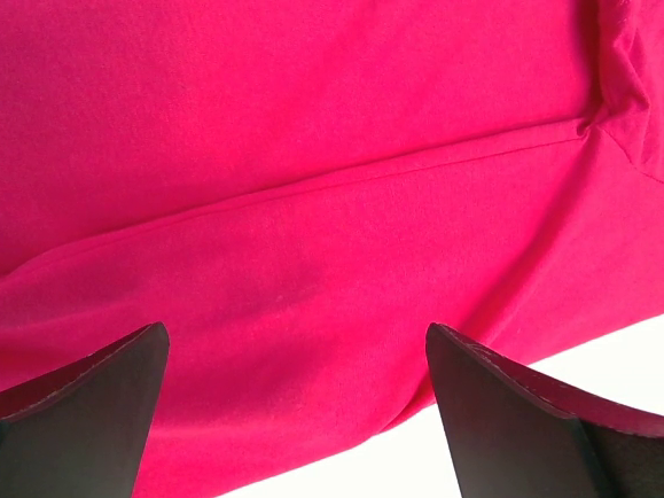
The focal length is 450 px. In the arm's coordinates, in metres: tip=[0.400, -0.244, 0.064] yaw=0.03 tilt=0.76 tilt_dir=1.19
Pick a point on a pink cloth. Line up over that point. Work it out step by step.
Pink cloth: pixel (293, 183)
Going straight down, the gripper lands at: (262, 306)
Offset right in the image ≈ 0.014 m
Offset up in the image ≈ 0.050 m
Image right, in the arm's axes = (cos(yaw), sin(yaw)) = (cos(0.03), sin(0.03)) = (1.000, 0.030)
Image up, in the arm's axes = (-sin(yaw), cos(yaw)) = (-0.030, 1.000)
Move = offset right · image right + offset up · image up = 0.014 · (1.000, 0.030) + 0.050 · (-0.030, 1.000) = (0.013, 0.050) m
Target = tip + move = (0.400, -0.244) + (0.013, 0.050) = (0.413, -0.194) m
Length of the move = √(0.013² + 0.050²) = 0.052 m
Already lined up (within 0.02 m)? 0.052 ≥ 0.02, so no
